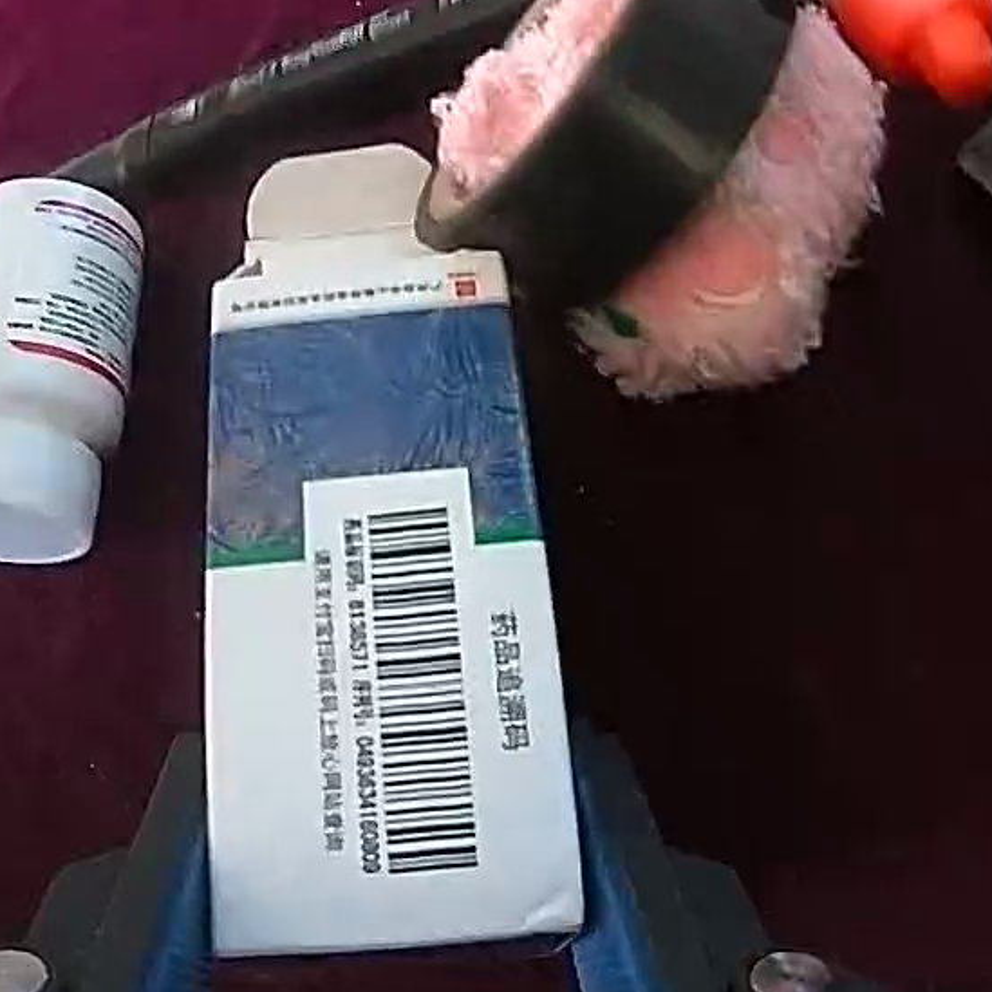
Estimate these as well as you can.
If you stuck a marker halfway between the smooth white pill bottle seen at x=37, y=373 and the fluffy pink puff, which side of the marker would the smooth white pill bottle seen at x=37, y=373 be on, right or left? left
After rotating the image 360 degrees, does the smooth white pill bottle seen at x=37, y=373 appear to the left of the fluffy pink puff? yes
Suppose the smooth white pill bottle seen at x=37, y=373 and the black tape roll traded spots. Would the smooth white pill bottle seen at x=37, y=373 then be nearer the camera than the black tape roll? yes
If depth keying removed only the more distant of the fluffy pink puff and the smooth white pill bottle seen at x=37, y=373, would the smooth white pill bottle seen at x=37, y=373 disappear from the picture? yes
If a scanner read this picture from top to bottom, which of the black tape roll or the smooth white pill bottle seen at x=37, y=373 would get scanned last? the smooth white pill bottle
